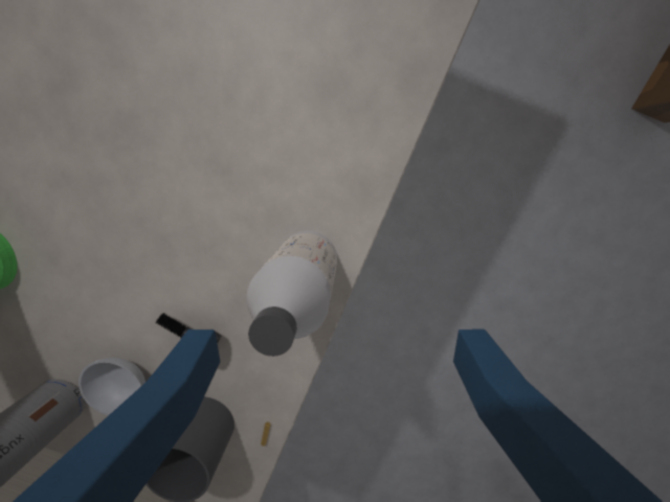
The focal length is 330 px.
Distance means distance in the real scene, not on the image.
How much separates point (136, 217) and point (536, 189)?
120.0cm

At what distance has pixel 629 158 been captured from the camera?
109.0cm

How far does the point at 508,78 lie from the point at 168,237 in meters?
1.132

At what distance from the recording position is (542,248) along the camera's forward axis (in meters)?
1.183

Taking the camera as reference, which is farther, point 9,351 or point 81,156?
point 9,351

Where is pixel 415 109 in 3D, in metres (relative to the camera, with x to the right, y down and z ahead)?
(0.083, -0.146, 0.340)

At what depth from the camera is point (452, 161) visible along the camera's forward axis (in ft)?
3.690

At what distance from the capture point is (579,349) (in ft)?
4.183

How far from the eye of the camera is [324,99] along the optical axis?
0.343m

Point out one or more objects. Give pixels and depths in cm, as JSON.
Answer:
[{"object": "can", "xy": [36, 423], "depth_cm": 39.3}, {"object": "bottle", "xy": [291, 293], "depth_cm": 23.9}, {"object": "mug", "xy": [201, 443], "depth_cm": 38.5}, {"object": "bowl", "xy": [109, 383], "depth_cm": 44.5}]

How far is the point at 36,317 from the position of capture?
432 millimetres

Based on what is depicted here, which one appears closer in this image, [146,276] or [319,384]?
[146,276]

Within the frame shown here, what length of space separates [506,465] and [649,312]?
852 millimetres

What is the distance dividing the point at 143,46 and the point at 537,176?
1182 millimetres

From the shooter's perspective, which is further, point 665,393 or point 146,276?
point 665,393

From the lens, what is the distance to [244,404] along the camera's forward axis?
0.447 metres

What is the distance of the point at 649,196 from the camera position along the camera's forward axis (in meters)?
1.116

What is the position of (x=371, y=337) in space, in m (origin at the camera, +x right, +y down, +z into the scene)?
(0.144, 0.344, 1.314)
